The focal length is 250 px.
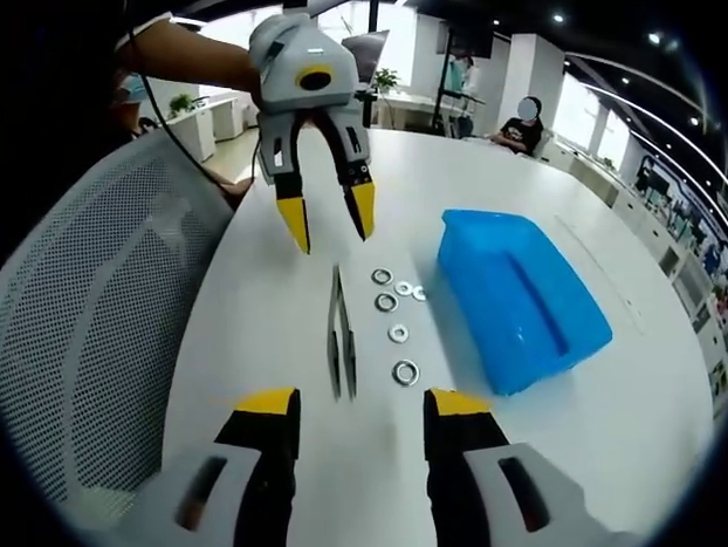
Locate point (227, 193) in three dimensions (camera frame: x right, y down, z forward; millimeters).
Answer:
(-188, -111, 293)

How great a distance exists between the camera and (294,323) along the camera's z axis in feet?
0.596

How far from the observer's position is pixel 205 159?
2480mm

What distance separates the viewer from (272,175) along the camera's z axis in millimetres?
177

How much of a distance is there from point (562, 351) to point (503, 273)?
107 mm

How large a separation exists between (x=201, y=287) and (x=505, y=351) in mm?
255

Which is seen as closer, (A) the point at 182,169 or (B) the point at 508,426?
(B) the point at 508,426

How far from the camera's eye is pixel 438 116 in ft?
6.114

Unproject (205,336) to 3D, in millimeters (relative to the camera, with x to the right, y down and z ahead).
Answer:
(-126, 49, 163)

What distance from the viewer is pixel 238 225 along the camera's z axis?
0.883ft

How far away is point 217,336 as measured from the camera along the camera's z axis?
0.165 m

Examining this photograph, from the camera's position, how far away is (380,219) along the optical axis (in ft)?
0.958

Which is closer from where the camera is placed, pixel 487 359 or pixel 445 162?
pixel 487 359

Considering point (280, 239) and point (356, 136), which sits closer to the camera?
point (356, 136)

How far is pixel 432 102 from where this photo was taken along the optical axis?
1908mm

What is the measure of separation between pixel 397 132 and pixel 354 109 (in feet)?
1.829

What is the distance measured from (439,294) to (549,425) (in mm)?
154
